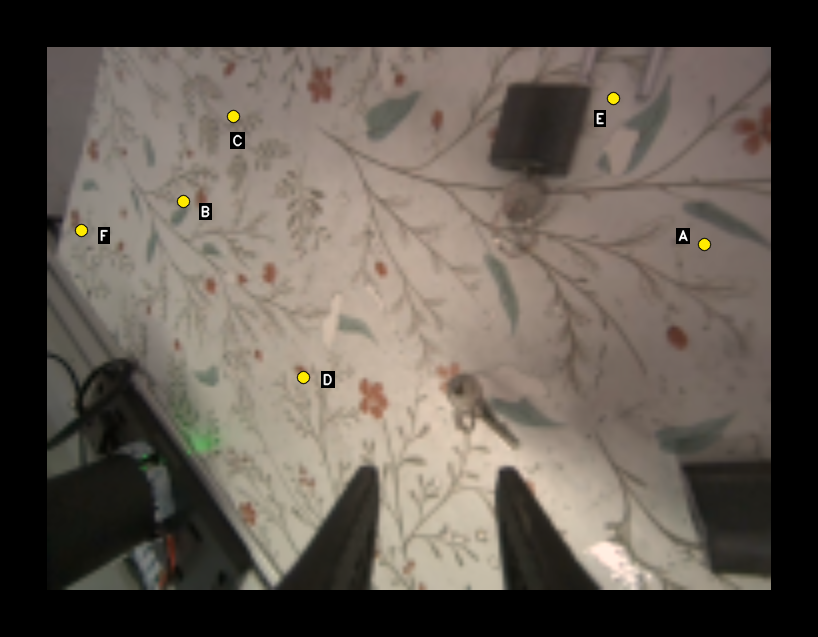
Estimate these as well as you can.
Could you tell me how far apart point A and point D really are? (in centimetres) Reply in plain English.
Looks like 19.7 centimetres.

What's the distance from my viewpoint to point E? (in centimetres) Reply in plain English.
That's 10.9 centimetres.

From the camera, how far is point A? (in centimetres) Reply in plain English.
Around 9.8 centimetres.

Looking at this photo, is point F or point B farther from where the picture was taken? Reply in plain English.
point F

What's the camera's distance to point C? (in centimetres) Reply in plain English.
20.6 centimetres from the camera.

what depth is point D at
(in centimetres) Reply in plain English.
Looks like 18.9 centimetres.

